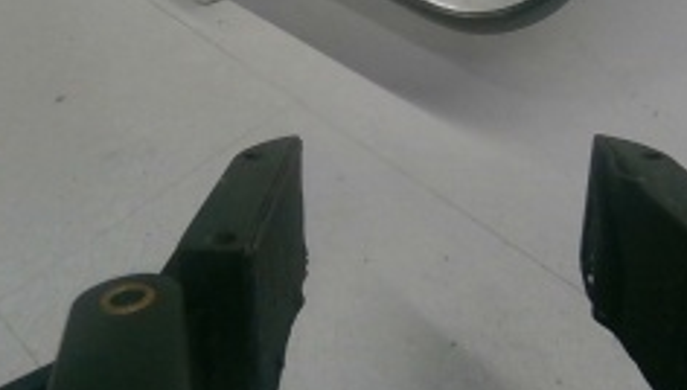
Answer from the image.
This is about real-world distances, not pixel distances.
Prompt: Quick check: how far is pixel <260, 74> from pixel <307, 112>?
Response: Roughly 2.3 centimetres

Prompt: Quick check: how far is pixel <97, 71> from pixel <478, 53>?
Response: Roughly 12.1 centimetres

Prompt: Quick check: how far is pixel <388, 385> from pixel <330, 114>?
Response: Roughly 8.3 centimetres

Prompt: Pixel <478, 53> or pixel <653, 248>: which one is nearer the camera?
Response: Pixel <653, 248>

